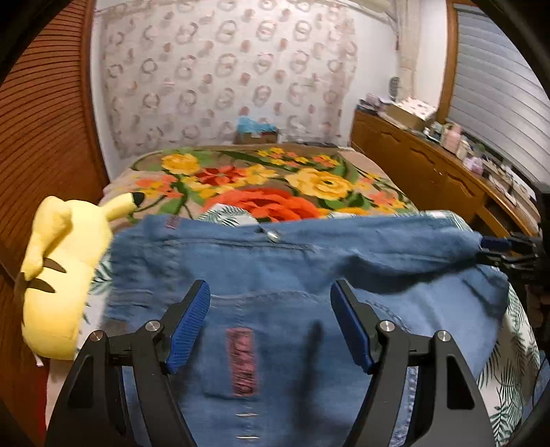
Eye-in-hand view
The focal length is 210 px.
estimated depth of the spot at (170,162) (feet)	3.1
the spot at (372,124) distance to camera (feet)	5.2
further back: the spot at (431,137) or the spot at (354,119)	spot at (354,119)
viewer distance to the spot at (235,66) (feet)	4.3
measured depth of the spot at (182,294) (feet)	0.5
